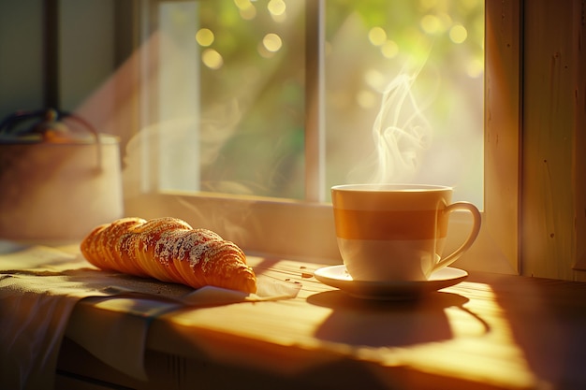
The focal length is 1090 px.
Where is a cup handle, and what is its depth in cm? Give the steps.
Pixel: (470, 237)
Endpoints: (436, 270), (472, 204)
Apparent size = √((472 - 436)² + (270 - 204)²) = 75 px
Real size ≈ 6.7 cm
Depth = focal length × real size / apparent size = 1090 × 6.7 / 75 = 97.4 cm
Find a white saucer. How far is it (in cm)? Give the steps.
Pixel: (388, 287)
Endpoints: (315, 278), (465, 278)
Apparent size = 465 - 315 = 150 px
Real size ≈ 13.3 cm
Depth = focal length × real size / apparent size = 1090 × 13.3 / 150 = 96.6 cm
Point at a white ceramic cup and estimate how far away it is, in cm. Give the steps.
Pixel: (397, 229)
Endpoints: (335, 227), (479, 229)
Apparent size = √((479 - 335)² + (229 - 227)²) = 144 px
Real size ≈ 12.7 cm
Depth = focal length × real size / apparent size = 1090 × 12.7 / 144 = 96.1 cm
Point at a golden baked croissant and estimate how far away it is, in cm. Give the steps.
Pixel: (168, 253)
Endpoints: (84, 238), (251, 268)
Apparent size = √((251 - 84)² + (268 - 238)²) = 170 px
Real size ≈ 16.3 cm
Depth = focal length × real size / apparent size = 1090 × 16.3 / 170 = 104.5 cm
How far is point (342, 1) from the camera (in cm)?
135.0
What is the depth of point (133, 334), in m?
0.920
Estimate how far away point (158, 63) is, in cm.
155.1
